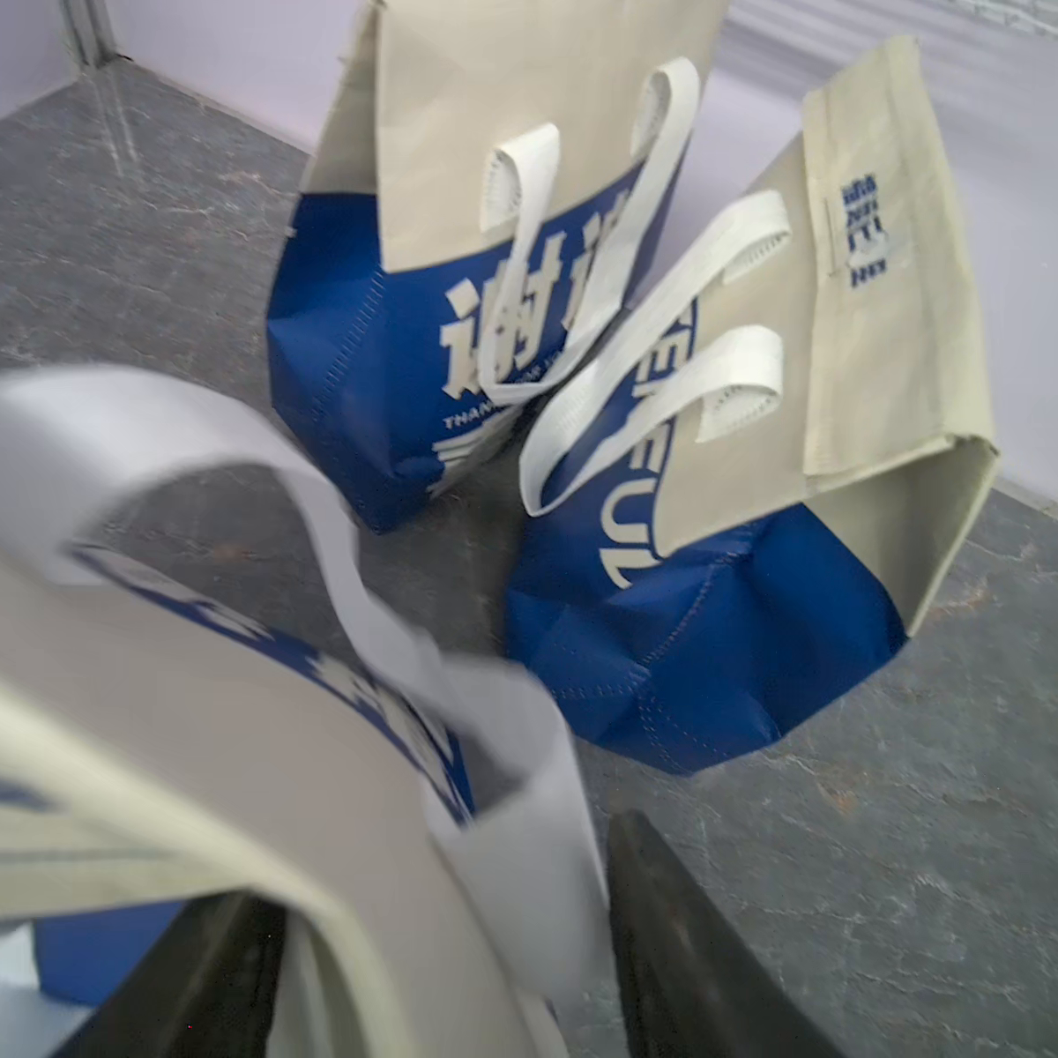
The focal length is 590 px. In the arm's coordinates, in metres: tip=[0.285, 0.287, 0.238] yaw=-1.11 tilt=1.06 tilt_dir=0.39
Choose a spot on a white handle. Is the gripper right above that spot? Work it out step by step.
White handle: at (730, 376)
Spot straight below the gripper: (381, 912)
Error right in the image ≈ 0.086 m
Error up in the image ≈ 0.121 m
Image right, in the arm's axes = (cos(yaw), sin(yaw)) = (cos(-1.11), sin(-1.11)) = (0.445, -0.896)
Image up, in the arm's axes = (-sin(yaw), cos(yaw)) = (0.896, 0.445)
Move = error right · image right + error up · image up = 0.086 · (0.445, -0.896) + 0.121 · (0.896, 0.445) = (0.147, -0.023) m
Target = tip + move = (0.285, 0.287) + (0.147, -0.023) = (0.432, 0.264) m
Length of the move = √(0.147² + (-0.023)²) = 0.149 m
Lined up (within 0.02 m)? 0.149 ≥ 0.02, so no
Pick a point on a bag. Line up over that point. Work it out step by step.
Bag: at (642, 604)
Spot straight below the gripper: (381, 912)
Error right in the image ≈ 0.091 m
Error up in the image ≈ 0.096 m
Image right, in the arm's axes = (cos(yaw), sin(yaw)) = (cos(-1.11), sin(-1.11)) = (0.445, -0.896)
Image up, in the arm's axes = (-sin(yaw), cos(yaw)) = (0.896, 0.445)
Move = error right · image right + error up · image up = 0.091 · (0.445, -0.896) + 0.096 · (0.896, 0.445) = (0.127, -0.039) m
Target = tip + move = (0.285, 0.287) + (0.127, -0.039) = (0.412, 0.248) m
Length of the move = √(0.127² + (-0.039)²) = 0.133 m
Lined up before the move (within 0.02 m)? 0.133 ≥ 0.02, so no
